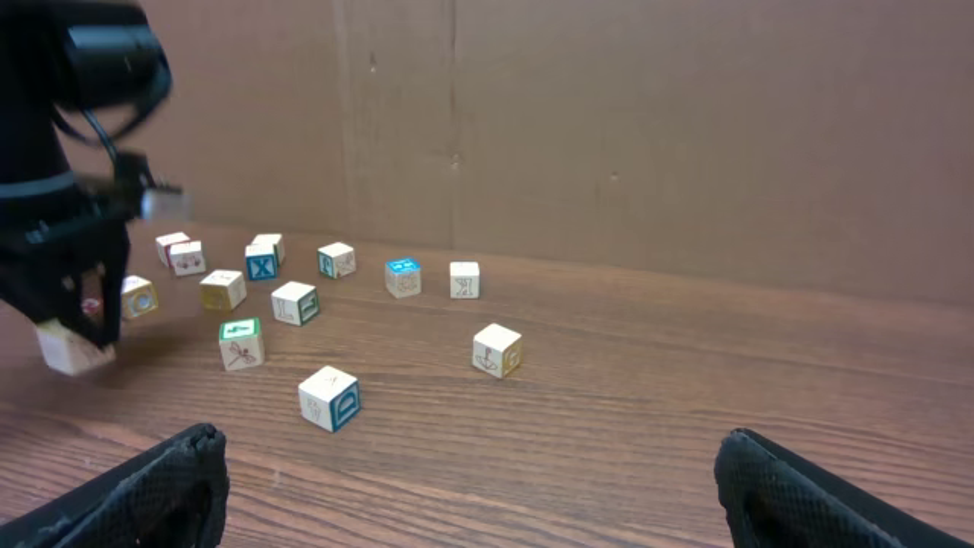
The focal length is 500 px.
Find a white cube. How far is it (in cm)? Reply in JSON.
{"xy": [296, 297], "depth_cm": 46.5}
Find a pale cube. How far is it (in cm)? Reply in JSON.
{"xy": [221, 286], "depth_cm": 48.2}
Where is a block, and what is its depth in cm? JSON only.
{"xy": [329, 396], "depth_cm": 34.0}
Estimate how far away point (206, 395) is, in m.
0.38
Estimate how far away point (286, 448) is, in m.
0.34
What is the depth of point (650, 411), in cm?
37.7
